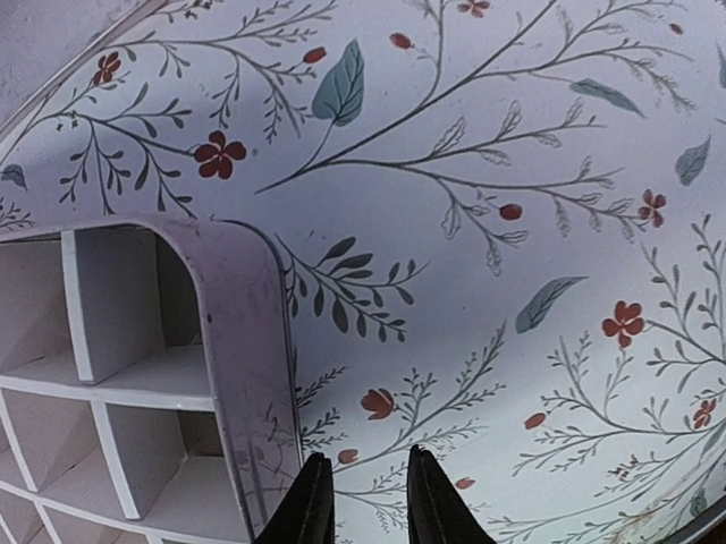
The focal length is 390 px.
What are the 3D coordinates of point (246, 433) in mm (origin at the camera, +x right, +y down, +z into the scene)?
(-28, 38, 82)

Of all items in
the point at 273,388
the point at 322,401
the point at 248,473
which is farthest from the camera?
the point at 322,401

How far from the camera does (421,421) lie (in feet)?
0.421

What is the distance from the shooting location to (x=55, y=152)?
0.422ft

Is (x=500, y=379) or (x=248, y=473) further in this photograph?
(x=500, y=379)

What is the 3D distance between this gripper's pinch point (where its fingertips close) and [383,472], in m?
0.044

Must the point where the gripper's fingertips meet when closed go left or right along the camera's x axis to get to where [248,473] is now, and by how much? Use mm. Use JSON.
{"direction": "left", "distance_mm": 29}

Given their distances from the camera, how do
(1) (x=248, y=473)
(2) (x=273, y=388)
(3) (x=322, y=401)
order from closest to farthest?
1. (1) (x=248, y=473)
2. (2) (x=273, y=388)
3. (3) (x=322, y=401)

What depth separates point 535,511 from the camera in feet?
0.424

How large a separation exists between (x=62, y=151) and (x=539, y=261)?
0.198 metres

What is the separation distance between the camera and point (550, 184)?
0.120 meters

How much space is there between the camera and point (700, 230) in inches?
4.61

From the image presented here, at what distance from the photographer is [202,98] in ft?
0.406

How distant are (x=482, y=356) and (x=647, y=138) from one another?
10.6cm

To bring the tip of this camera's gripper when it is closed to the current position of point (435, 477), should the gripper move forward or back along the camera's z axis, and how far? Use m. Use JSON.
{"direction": "back", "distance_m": 0.019}

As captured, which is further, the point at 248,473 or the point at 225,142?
the point at 225,142

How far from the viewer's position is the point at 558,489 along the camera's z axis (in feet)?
0.420

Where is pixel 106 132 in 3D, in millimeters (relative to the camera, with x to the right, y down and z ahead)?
(-105, -56, 127)

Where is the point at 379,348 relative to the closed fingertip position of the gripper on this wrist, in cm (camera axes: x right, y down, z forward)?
(0.4, -2.6, 3.4)

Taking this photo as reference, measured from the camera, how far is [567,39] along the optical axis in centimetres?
11.5

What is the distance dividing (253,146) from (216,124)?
1.8 centimetres

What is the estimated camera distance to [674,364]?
12.2 centimetres

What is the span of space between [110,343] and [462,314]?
0.354ft

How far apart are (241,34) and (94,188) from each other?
0.084 meters

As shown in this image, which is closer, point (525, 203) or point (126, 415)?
point (126, 415)

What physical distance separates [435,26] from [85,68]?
0.150 m

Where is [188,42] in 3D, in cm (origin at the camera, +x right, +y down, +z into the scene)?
(-6.8, -8.9, 12.2)
